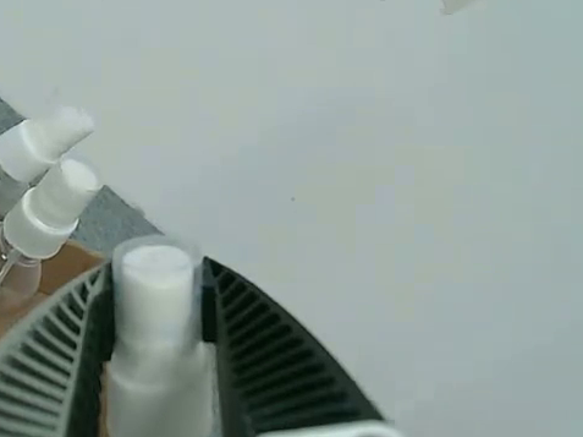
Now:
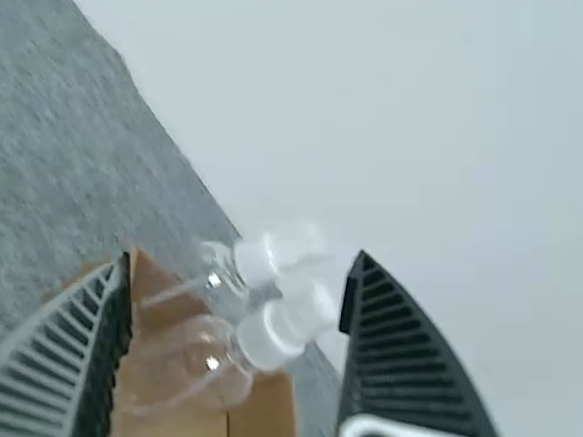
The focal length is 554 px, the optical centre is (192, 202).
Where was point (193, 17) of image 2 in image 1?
out of view
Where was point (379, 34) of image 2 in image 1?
out of view
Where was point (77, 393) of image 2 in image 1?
on the gripper
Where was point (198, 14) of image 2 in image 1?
out of view
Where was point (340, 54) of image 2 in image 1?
out of view
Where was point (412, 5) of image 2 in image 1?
out of view
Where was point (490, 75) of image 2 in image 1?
out of view
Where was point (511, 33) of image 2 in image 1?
out of view
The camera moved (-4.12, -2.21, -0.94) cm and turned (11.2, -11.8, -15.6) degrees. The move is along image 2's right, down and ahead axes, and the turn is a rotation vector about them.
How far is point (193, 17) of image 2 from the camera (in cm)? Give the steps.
Same point in image 1: out of view, so can't triangulate
Estimated depth ≈ 45.6 cm
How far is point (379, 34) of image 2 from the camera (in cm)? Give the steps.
Same point in image 1: out of view, so can't triangulate
Estimated depth ≈ 41.8 cm
